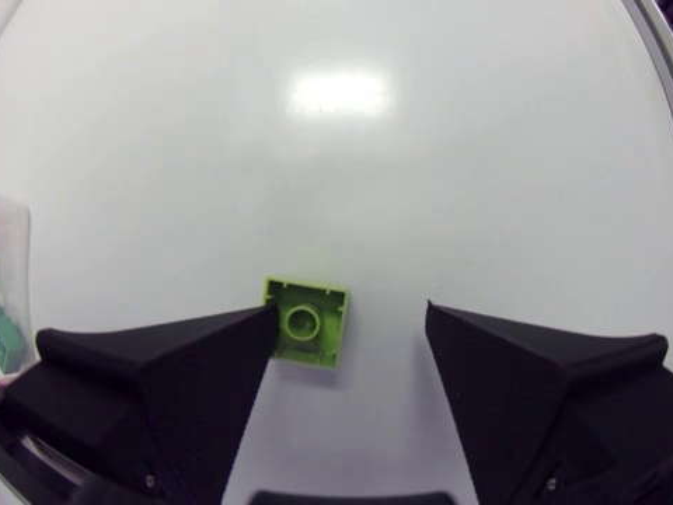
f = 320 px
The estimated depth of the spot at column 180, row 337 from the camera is 63 millimeters.
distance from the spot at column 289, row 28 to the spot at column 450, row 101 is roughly 101 millimeters
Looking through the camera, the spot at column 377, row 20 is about 146 millimeters away.
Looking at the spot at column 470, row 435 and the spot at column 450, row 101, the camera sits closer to the spot at column 470, row 435.
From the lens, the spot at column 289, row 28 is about 149 millimeters away.
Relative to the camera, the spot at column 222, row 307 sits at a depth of 160 millimeters.
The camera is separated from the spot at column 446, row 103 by 147 millimeters.
